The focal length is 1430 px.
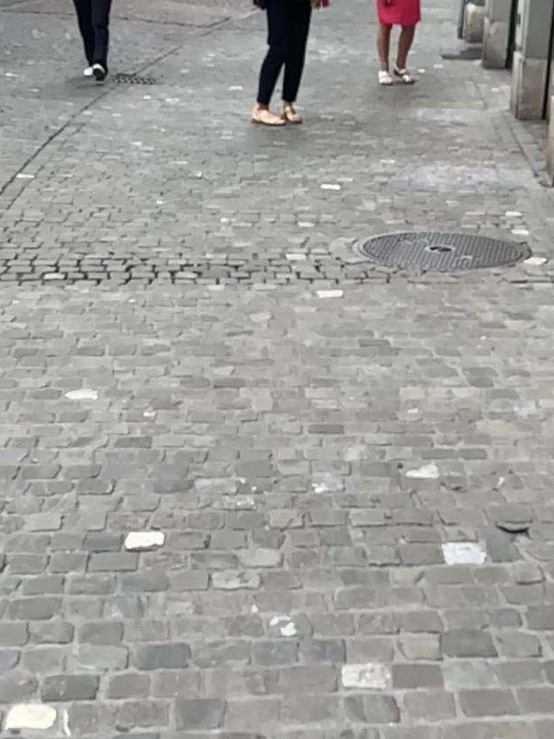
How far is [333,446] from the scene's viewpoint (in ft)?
12.6

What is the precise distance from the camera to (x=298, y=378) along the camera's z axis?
4357mm

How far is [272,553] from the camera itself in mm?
3199

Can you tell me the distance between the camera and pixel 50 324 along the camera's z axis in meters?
4.85

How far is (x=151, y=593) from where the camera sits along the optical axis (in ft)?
9.86

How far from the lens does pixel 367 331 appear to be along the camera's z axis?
4803 millimetres

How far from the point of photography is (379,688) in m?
2.62

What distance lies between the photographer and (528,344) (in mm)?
4668

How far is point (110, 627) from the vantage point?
286cm
